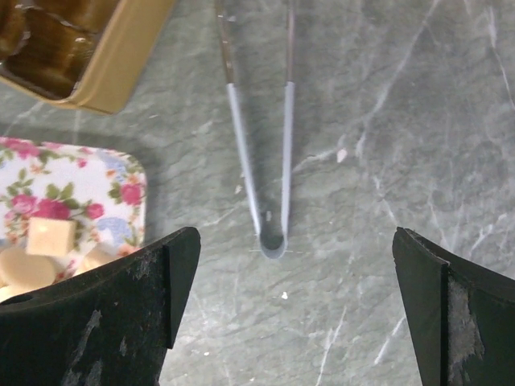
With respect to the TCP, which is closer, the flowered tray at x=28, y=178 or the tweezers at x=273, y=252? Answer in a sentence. Measured against the flowered tray at x=28, y=178 and the tweezers at x=273, y=252, the gripper tips sit closer to the tweezers.
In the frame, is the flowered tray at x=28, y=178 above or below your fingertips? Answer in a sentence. The flowered tray at x=28, y=178 appears above the fingertips in the frame.
